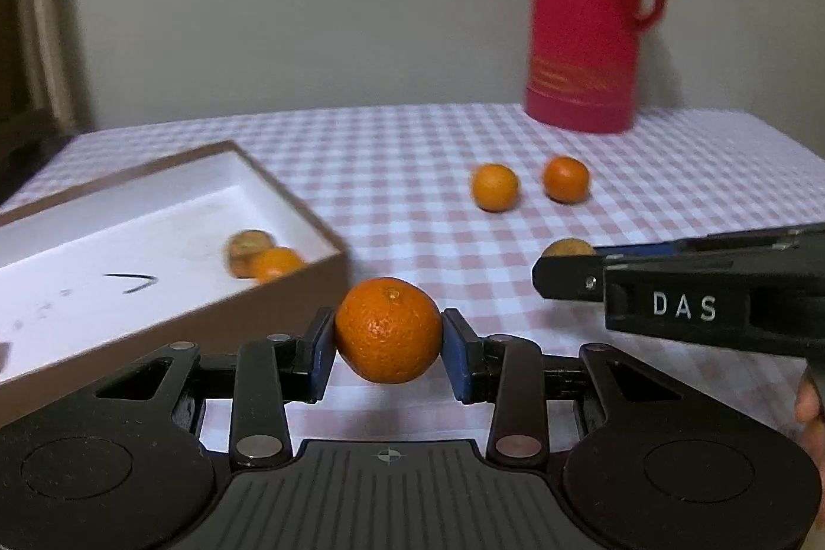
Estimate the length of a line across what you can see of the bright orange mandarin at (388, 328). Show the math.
Real size ≈ 3.5 cm
Endpoints: (388, 277), (388, 384)
Size in pixels = 384 - 277 = 107 px
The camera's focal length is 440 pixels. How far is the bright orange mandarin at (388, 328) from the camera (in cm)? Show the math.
Depth = focal length · real size / size in pixels = 440 · 3.5 / 107 = 14.4 cm
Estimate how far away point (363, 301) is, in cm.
13.9
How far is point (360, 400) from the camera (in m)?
0.19
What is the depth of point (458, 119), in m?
0.54
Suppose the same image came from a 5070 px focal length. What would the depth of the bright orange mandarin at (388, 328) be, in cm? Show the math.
Depth = focal length · real size / size in pixels = 5070 · 3.5 / 107 = 165.8 cm
